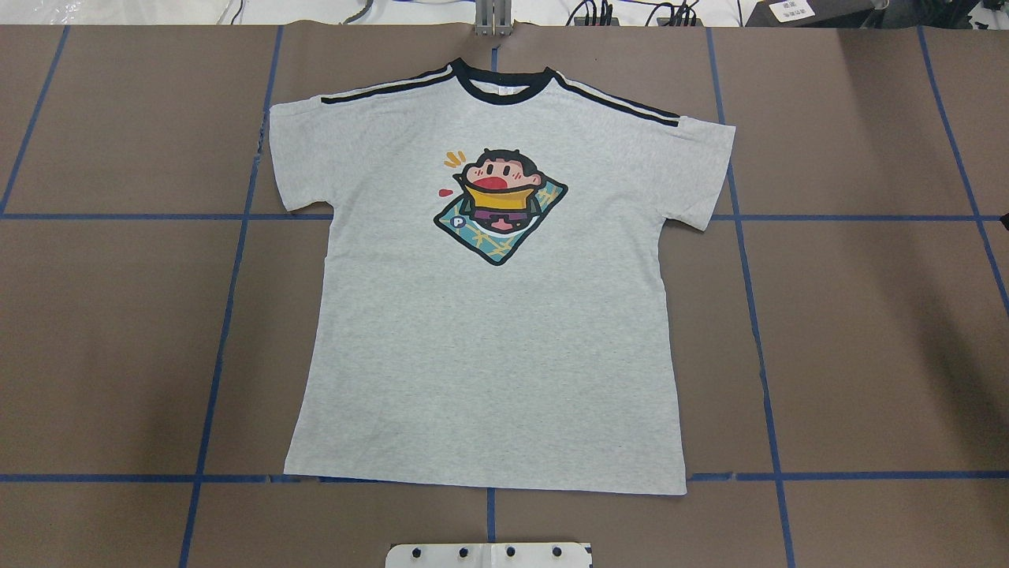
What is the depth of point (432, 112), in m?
0.968
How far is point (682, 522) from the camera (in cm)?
73.7
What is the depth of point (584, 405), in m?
0.789
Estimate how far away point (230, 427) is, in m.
0.778
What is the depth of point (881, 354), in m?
0.823
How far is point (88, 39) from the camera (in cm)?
102.7
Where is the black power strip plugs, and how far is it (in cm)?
(683, 15), 113.1 cm
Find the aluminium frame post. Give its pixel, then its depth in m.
(493, 17), 0.992 m
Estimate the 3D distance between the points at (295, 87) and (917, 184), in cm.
108.6
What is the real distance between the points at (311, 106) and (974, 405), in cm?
113.8
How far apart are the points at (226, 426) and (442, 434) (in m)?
0.305
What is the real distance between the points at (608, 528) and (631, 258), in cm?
39.7
